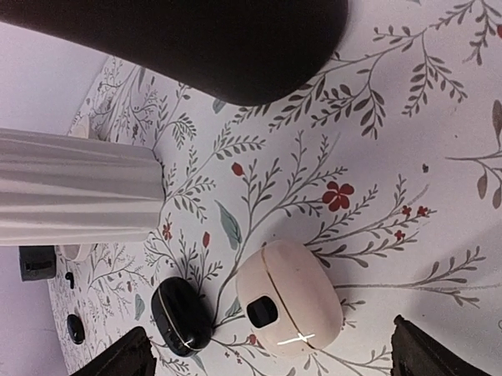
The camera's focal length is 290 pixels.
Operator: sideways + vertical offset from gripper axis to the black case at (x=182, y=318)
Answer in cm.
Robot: left by 5.4 centimetres and down by 4.8 centimetres
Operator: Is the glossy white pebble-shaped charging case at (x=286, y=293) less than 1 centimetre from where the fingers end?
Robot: no
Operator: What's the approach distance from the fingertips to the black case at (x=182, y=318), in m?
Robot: approx. 0.051 metres
